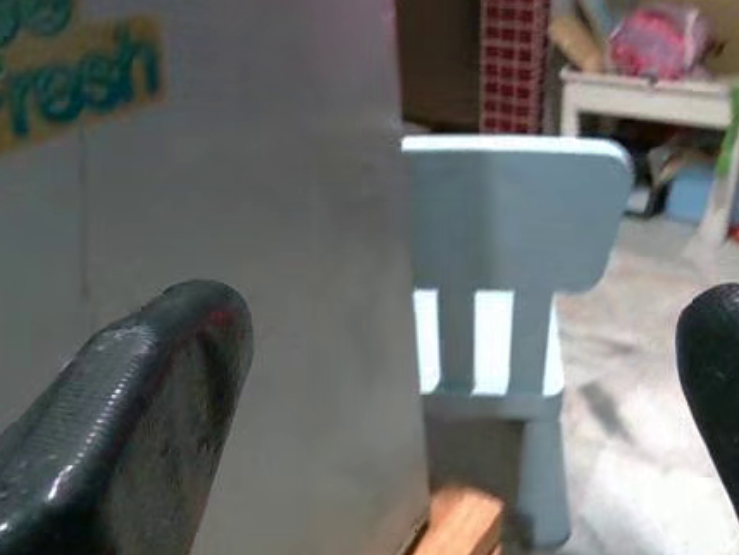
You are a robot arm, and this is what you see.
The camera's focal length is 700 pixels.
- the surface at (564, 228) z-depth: 765 mm
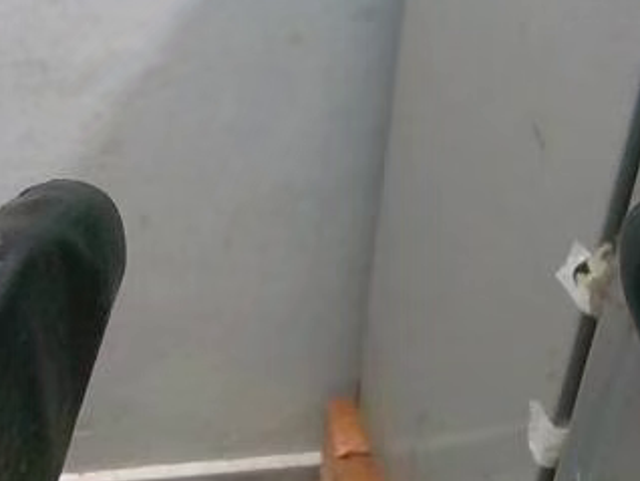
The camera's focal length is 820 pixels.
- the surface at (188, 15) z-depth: 800 mm
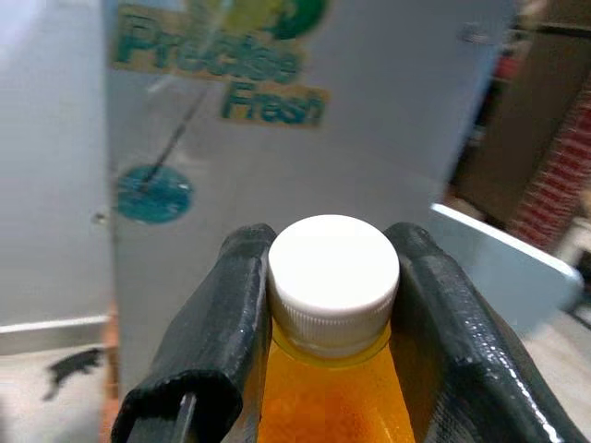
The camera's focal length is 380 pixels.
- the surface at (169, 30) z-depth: 285 mm
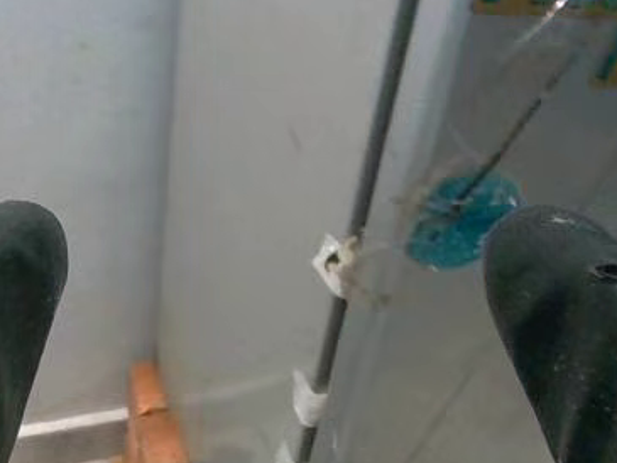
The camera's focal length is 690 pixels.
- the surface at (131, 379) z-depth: 969 mm
